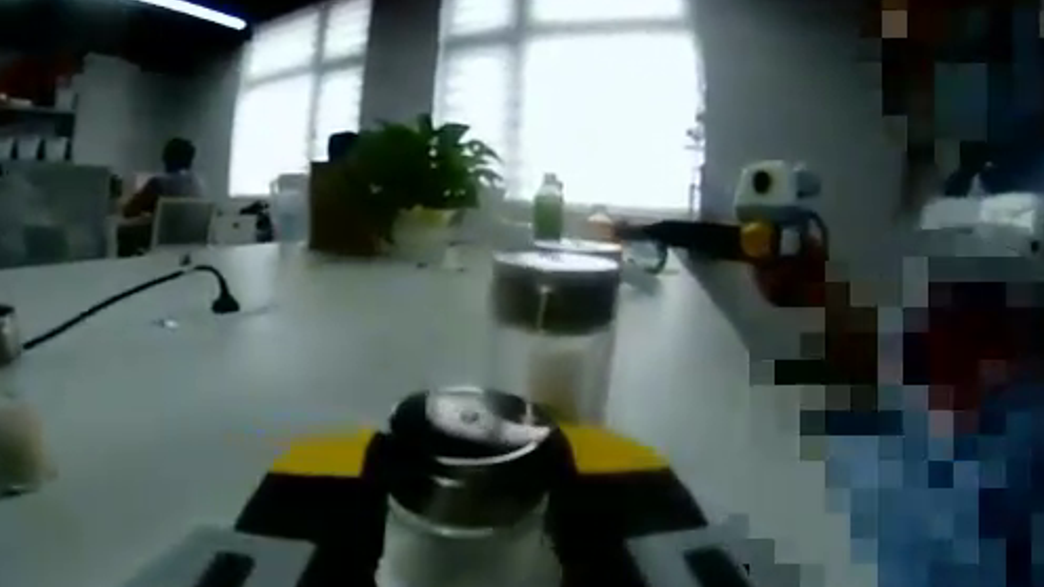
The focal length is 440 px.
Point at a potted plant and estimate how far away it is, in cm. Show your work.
Pixel: (419, 171)
Edges: (373, 221), (467, 127)
Span in the image = √((467 - 373)² + (221 - 127)²) = 133 px
True span ≈ 34.3 cm
Depth = focal length × true span / span in the image = 440 × 34.3 / 133 = 113.5 cm
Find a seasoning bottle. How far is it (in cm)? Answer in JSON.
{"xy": [550, 207], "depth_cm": 87.9}
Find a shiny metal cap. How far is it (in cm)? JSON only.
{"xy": [470, 449], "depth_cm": 10.2}
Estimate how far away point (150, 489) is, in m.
0.150
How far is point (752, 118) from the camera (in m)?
2.106
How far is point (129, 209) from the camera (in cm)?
222.3
